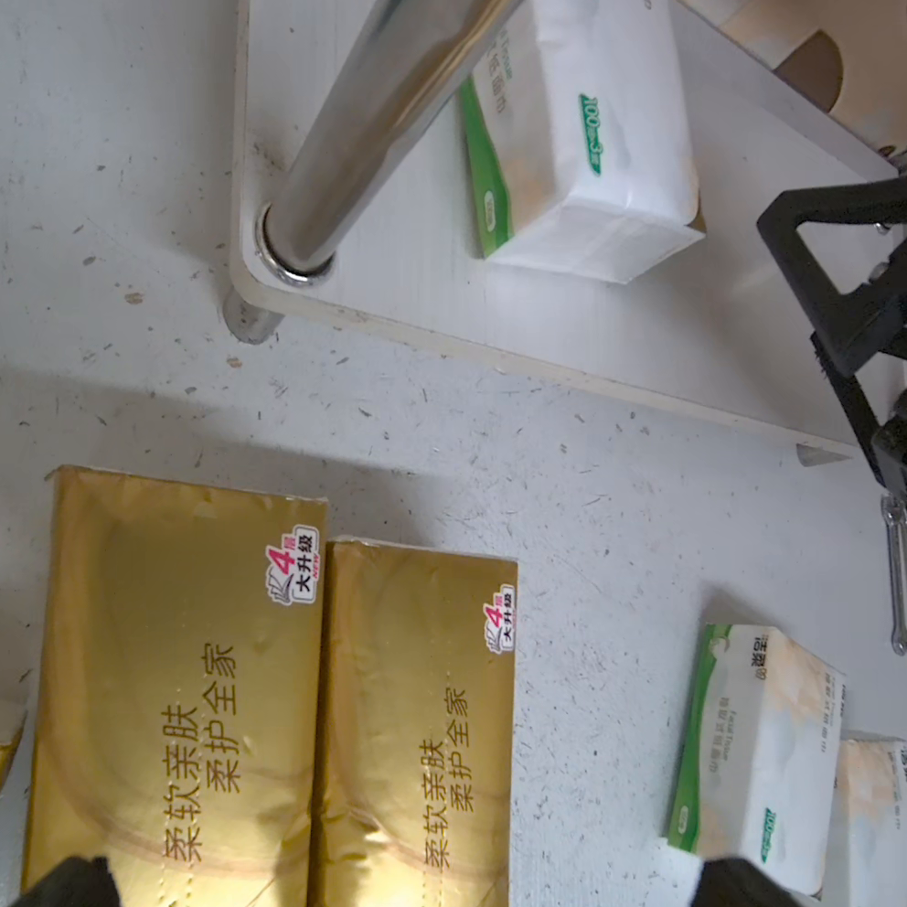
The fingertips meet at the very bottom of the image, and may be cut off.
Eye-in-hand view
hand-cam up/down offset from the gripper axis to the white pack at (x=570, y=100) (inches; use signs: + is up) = +4.8
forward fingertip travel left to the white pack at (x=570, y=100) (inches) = 7.8
